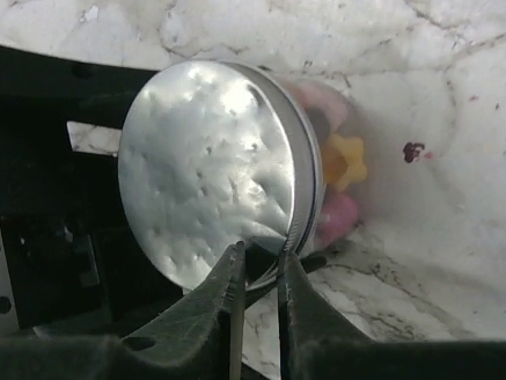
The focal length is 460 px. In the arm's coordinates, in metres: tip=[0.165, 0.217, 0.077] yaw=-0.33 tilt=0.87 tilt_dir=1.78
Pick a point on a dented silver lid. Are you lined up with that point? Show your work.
Dented silver lid: pixel (219, 162)
Spot straight below the gripper: (338, 230)
Error right in the picture ≈ -0.017 m
Error up in the picture ≈ 0.032 m
Picture right, in the arm's axes = (cos(yaw), sin(yaw)) = (cos(-0.33), sin(-0.33)) = (0.946, -0.324)
Picture up, in the arm's axes = (-sin(yaw), cos(yaw)) = (0.324, 0.946)
Move = error right × picture right + error up × picture up = -0.017 × (0.946, -0.324) + 0.032 × (0.324, 0.946) = (-0.006, 0.036) m
Goal = tip + move = (0.165, 0.217) + (-0.006, 0.036) = (0.159, 0.253) m
Length of the move = √((-0.006)² + 0.036²) = 0.036 m
Lined up (within 0.02 m)? 0.036 ≥ 0.02, so no
